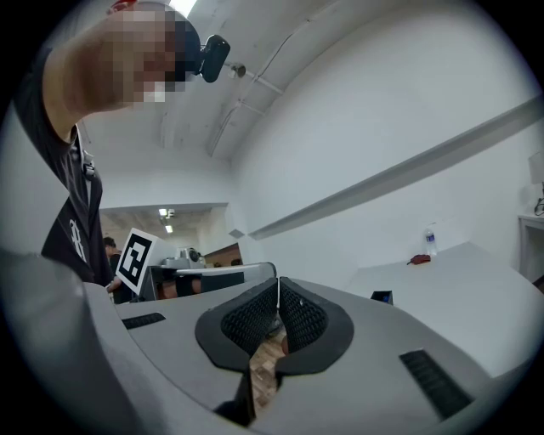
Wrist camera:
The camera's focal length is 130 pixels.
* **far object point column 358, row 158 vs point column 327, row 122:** point column 327, row 122
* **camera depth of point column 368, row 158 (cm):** 76
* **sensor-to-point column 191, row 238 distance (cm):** 525
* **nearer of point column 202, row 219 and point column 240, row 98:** point column 240, row 98
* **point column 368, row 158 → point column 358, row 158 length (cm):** 8
